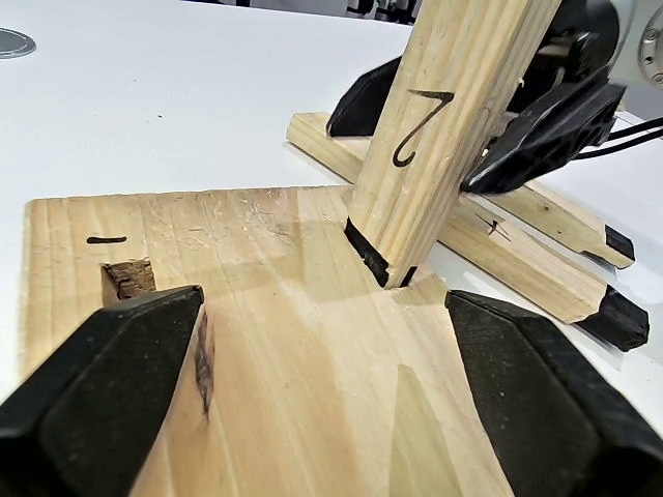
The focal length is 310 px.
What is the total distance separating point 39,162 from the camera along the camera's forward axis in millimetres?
165

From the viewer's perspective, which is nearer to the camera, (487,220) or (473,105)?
(473,105)

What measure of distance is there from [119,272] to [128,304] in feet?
0.120

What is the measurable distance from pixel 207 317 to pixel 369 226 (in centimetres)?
7.6

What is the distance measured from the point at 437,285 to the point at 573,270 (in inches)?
4.60

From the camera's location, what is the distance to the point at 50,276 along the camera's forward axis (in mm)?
101

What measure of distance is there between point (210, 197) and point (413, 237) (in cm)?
8.7

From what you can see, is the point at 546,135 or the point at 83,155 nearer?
the point at 546,135

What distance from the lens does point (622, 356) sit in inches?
6.98

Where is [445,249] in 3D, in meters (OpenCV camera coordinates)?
(0.074, -0.014, 0.204)

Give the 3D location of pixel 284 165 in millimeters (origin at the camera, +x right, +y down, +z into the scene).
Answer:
(-35, -78, 232)

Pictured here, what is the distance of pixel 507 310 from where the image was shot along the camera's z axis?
76 millimetres

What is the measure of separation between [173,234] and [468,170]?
0.112 meters

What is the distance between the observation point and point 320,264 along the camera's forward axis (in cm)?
12.2

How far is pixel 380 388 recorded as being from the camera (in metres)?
0.102

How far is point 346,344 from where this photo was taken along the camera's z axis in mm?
107

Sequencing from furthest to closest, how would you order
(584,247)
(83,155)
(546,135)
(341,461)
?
(584,247) > (83,155) > (546,135) > (341,461)

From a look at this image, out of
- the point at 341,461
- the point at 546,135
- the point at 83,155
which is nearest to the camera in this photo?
the point at 341,461

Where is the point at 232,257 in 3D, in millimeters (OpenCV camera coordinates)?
(-36, -5, 116)

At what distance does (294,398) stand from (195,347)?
3.3cm

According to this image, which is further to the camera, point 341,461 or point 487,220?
point 487,220

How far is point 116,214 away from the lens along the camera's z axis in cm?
11.7

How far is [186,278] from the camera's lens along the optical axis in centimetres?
10.5
